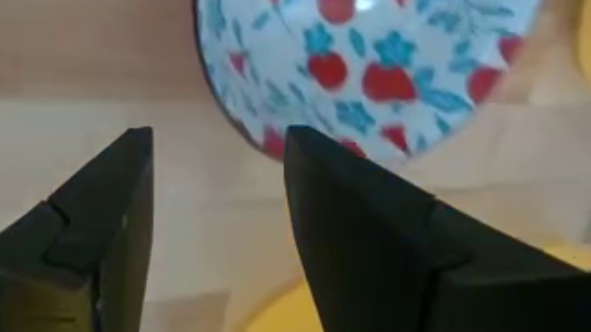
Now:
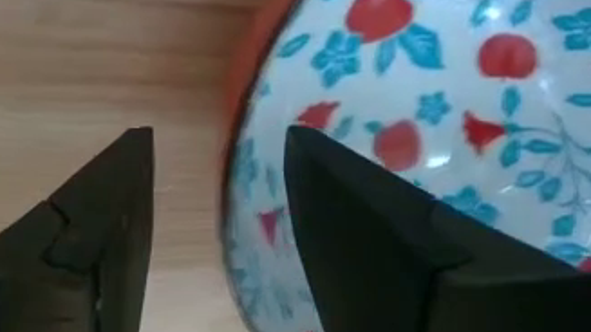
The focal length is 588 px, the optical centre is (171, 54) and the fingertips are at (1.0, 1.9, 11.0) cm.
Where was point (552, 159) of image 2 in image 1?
[452, 1]
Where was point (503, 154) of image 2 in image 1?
[418, 3]
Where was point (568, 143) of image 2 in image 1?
out of view
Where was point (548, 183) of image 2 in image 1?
[450, 19]
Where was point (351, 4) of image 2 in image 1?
out of view
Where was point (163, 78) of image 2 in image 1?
out of view
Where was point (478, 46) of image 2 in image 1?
out of view
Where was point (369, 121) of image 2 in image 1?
out of view
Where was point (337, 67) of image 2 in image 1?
out of view
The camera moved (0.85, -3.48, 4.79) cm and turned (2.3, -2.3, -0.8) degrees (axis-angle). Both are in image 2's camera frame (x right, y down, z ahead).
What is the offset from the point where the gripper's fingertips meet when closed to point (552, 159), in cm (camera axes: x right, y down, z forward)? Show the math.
Match in image 1: (452, 1)
Lens distortion: small
With the camera's turn undone = (452, 1) rotated by (-2.3, 2.3, 0.8) degrees = (481, 28)
Disparity in y = 28 − 159 = -131 px
Pixels from centre = 28 − 54 = -26 px
Depth = (focal length × move down − pixels from centre × move ahead) ÷ disparity = (588 × (-3.48) − (-26) × 4.79) ÷ (-131) = (-2046.24 − (-124.54)) ÷ (-131) = -1921.7 ÷ (-131) = 14.7 cm
Right of the camera = (x − centre x) × depth ÷ focal length = (552 − 171) × 14.7 ÷ 588 = 9.5 cm
Down from the camera = (y − centre y) × depth ÷ focal length = (159 − 54) × 14.7 ÷ 588 = 2.6 cm
Offset = (right, down, depth) − fingertips = (9.5, 2.6, 14.7) − (1.0, 1.9, 11.0) = (8.5, 0.7, 3.7) cm
Would closing now pinch that exact spot? no
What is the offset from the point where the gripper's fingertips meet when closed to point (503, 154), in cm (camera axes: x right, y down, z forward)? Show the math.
Match in image 1: (418, 3)
Lens distortion: small
With the camera's turn undone = (418, 3) rotated by (-2.3, 2.3, 0.8) degrees = (446, 30)
Disparity in y = 30 − 154 = -124 px
Pixels from centre = 30 − 54 = -24 px
Depth = (focal length × move down − pixels from centre × move ahead) ÷ disparity = (588 × (-3.48) − (-24) × 4.79) ÷ (-124) = (-2046.24 − (-114.96)) ÷ (-124) = -1931.28 ÷ (-124) = 15.6 cm
Right of the camera = (x − centre x) × depth ÷ focal length = (503 − 171) × 15.6 ÷ 588 = 8.8 cm
Down from the camera = (y − centre y) × depth ÷ focal length = (154 − 54) × 15.6 ÷ 588 = 2.7 cm
Offset = (right, down, depth) − fingertips = (8.8, 2.7, 15.6) − (1.0, 1.9, 11.0) = (7.8, 0.8, 4.6) cm
Would closing now pinch that exact spot? no
